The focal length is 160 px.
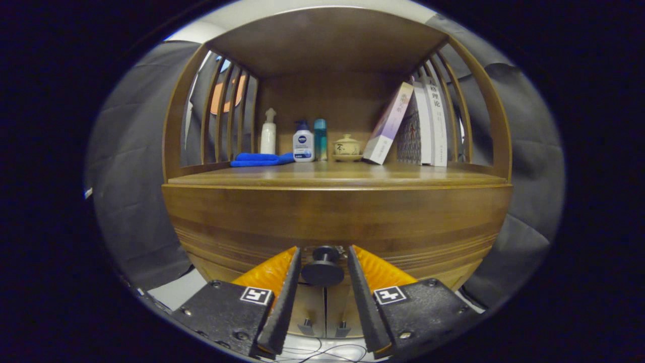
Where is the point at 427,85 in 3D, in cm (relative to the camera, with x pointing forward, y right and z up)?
(25.8, 24.0, 27.0)

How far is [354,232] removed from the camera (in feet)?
0.46

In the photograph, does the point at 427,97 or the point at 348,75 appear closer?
the point at 427,97

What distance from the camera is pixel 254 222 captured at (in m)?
0.15

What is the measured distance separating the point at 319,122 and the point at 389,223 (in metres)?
0.39

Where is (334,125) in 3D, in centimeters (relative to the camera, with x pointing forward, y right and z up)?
(46.7, 2.2, 20.6)

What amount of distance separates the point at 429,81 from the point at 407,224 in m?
0.40

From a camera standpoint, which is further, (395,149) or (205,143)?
(395,149)

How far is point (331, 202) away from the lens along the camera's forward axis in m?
0.14

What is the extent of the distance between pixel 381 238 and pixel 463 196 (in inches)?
4.23

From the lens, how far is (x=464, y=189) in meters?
0.13

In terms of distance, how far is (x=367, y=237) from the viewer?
0.462 feet

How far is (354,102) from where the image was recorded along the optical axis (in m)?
0.44

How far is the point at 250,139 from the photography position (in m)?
0.47

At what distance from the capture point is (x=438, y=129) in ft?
0.91

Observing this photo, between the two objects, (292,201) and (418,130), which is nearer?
(292,201)

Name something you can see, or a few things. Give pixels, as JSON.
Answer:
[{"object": "drawer knob", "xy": [322, 267]}]

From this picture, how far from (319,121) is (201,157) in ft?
1.07
